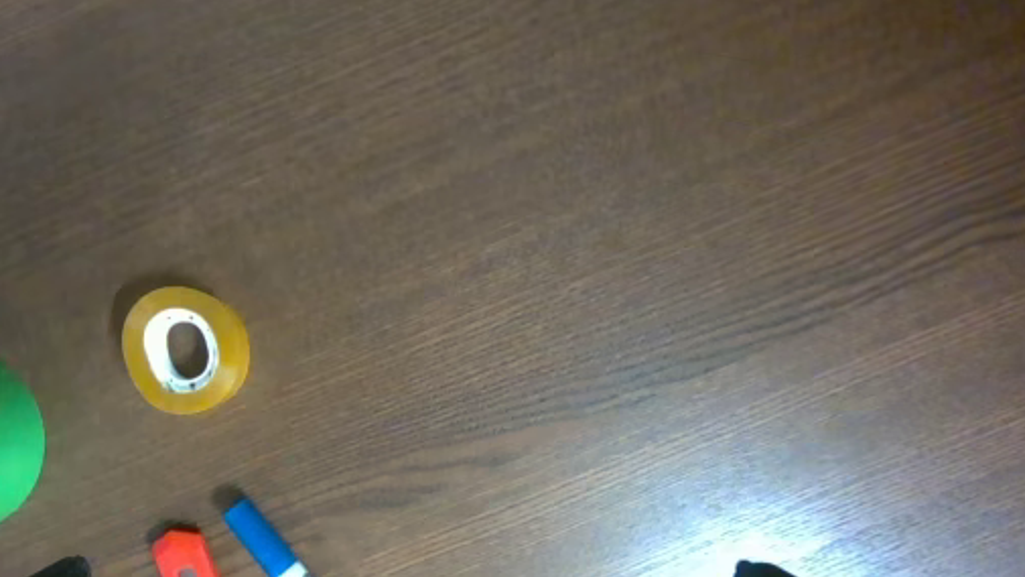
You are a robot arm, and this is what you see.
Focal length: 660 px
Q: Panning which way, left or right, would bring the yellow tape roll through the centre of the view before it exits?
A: Left.
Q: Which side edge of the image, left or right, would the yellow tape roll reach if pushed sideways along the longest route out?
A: Right.
